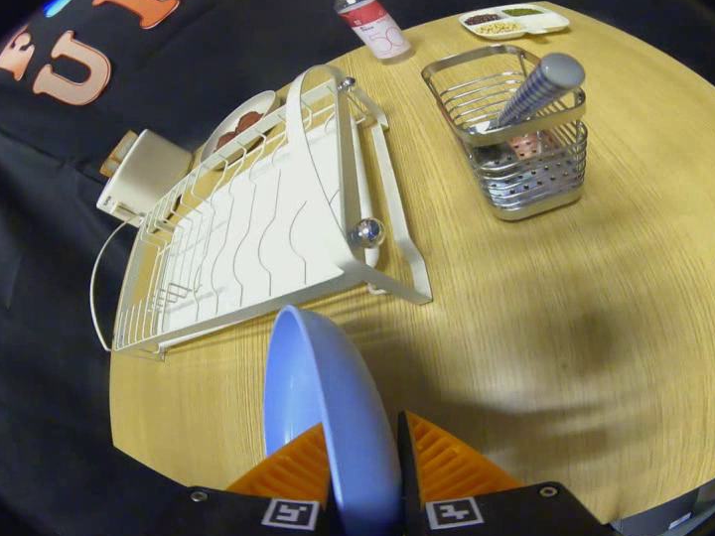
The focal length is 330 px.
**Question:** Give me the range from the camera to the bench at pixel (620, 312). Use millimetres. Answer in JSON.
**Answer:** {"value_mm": 140}

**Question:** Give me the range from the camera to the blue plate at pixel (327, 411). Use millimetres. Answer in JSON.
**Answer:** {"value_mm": 93}

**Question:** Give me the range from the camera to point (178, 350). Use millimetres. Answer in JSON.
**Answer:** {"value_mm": 351}

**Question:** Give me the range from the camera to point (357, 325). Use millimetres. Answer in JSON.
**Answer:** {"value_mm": 232}

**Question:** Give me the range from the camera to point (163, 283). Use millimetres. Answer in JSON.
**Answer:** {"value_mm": 435}

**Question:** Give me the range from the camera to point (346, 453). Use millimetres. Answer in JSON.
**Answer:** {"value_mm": 82}

